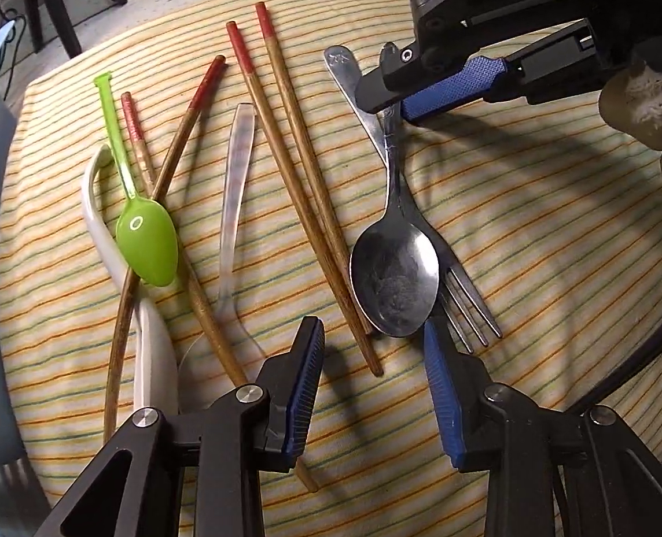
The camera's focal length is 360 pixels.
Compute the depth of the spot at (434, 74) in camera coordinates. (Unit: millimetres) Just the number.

114

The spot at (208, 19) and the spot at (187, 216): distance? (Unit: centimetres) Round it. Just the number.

15

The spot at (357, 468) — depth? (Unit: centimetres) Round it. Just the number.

11

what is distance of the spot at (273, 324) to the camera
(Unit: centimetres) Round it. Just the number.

13

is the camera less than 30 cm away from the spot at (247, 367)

yes

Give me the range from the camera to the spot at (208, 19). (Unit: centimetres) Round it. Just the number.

19

